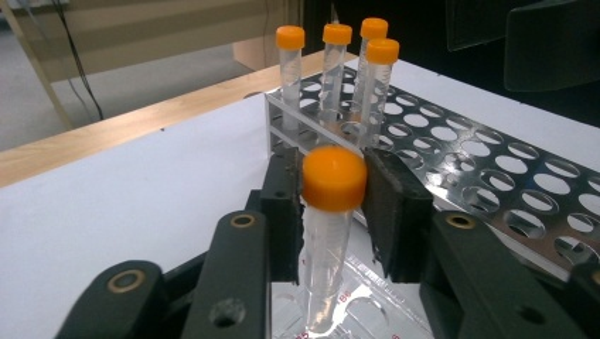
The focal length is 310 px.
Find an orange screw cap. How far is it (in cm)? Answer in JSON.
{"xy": [382, 47], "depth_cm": 19.4}
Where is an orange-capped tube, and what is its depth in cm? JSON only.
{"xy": [334, 168], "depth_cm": 7.8}
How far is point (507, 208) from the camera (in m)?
0.166
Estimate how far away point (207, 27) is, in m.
1.469
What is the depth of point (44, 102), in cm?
180.0
